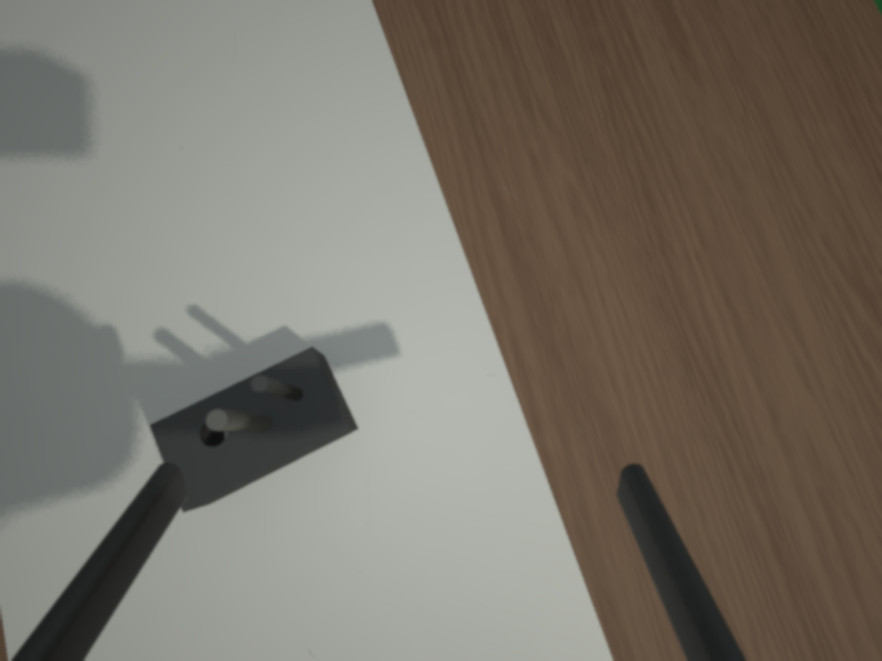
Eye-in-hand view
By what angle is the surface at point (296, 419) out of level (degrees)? 0
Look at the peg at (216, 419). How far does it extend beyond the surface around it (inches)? 1.6
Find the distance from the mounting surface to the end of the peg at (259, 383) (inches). 1.6
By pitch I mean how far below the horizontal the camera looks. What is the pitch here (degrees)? 78
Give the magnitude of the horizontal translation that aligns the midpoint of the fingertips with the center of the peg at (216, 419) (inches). 2.2
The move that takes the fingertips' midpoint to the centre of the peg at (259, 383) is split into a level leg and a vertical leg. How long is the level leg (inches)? 2.0
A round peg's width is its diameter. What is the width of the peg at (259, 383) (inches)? 0.2
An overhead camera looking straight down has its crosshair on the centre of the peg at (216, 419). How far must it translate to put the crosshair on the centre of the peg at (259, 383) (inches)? 0.6
